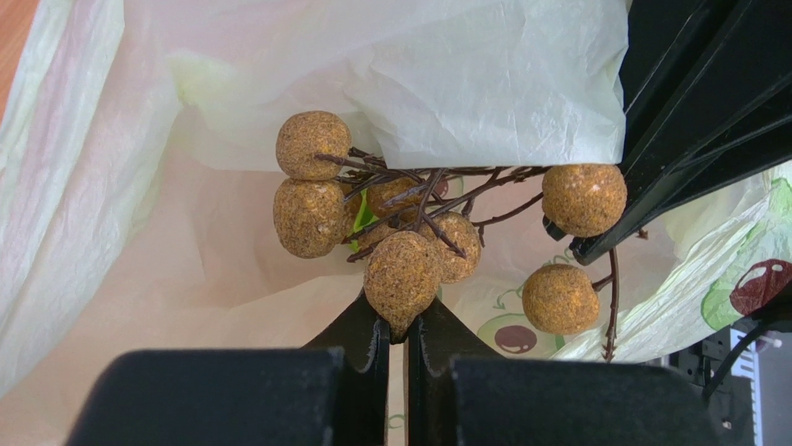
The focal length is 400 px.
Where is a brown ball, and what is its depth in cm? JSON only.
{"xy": [584, 188], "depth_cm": 9.6}
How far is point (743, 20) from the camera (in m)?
0.080
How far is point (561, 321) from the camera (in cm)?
12.1
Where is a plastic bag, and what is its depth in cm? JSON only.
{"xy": [108, 103], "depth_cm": 17.8}
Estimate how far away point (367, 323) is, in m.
0.093
